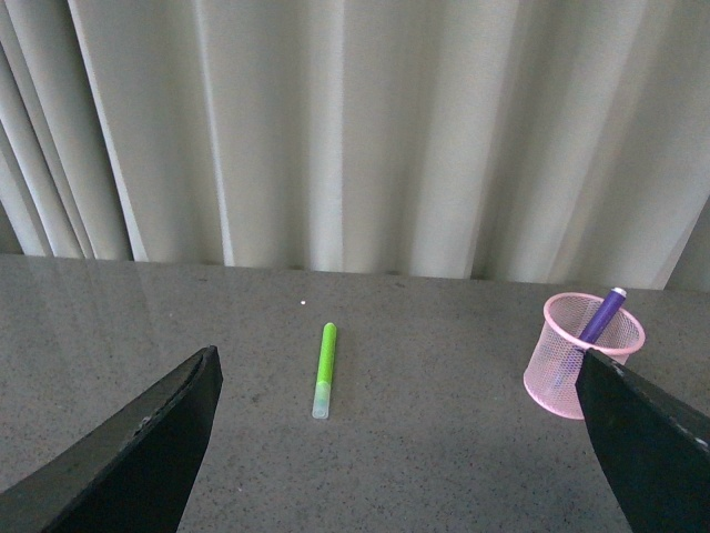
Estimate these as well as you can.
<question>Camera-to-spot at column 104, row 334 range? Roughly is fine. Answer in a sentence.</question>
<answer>The spot at column 104, row 334 appears at a camera distance of 52 centimetres.</answer>
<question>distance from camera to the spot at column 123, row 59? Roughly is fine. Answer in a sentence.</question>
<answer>The spot at column 123, row 59 has a depth from the camera of 50 centimetres.</answer>
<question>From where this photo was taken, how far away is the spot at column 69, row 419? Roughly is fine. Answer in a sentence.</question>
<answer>Looking through the camera, the spot at column 69, row 419 is about 41 centimetres away.</answer>
